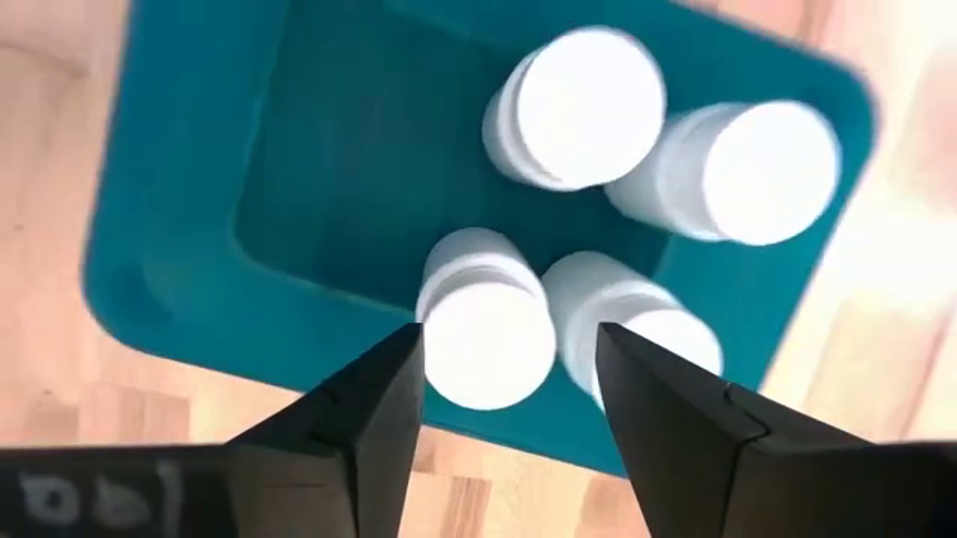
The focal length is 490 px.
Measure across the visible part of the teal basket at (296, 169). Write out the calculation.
Real size ≈ 19.7 cm
Opposite edges: (99, 195), (847, 195)
Apparent size = 847 − 99 = 748 px
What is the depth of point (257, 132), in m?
0.175
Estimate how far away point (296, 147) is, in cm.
17.8
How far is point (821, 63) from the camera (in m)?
0.121
